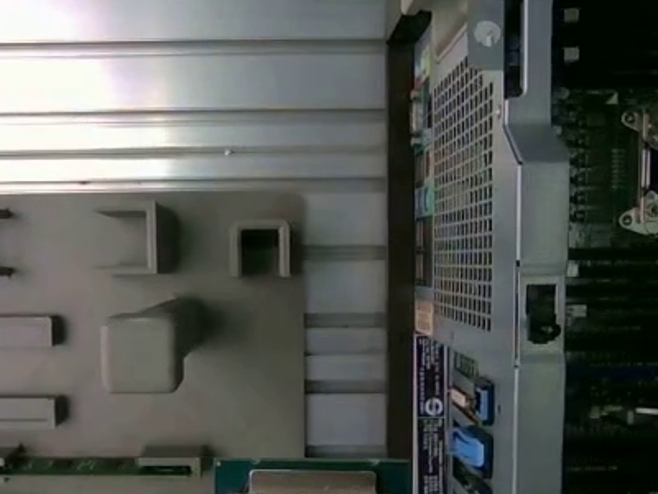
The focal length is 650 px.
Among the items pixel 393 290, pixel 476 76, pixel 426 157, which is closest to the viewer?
pixel 476 76

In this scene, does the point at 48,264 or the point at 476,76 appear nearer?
the point at 476,76

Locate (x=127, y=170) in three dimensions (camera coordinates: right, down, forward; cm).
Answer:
(-11.7, -4.4, 37.5)

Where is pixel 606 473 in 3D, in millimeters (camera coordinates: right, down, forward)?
(157, 129, 373)

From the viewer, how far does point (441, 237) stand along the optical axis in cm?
31.7

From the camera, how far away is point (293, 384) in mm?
375

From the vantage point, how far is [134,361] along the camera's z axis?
232 mm

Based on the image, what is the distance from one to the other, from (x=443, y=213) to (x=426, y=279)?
44mm

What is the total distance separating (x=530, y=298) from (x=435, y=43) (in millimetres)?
160

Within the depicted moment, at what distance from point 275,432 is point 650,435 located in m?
0.212

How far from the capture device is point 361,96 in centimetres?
38.6

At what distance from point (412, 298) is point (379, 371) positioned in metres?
0.049

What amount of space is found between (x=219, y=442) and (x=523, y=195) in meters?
0.235

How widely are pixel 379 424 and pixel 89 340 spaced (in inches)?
6.97

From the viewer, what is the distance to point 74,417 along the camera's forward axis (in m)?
0.363

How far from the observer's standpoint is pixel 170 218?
363 millimetres

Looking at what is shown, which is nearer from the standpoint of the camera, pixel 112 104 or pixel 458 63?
pixel 458 63

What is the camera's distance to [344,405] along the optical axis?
1.251ft

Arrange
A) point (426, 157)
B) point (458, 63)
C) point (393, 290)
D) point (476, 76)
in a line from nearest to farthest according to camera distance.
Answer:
point (476, 76), point (458, 63), point (426, 157), point (393, 290)

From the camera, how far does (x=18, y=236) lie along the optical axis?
363mm

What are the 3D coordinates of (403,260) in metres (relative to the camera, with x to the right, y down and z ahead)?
(0.041, 0.008, 0.369)

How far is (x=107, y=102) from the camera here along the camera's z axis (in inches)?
14.76

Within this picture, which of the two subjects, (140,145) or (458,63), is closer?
(458,63)
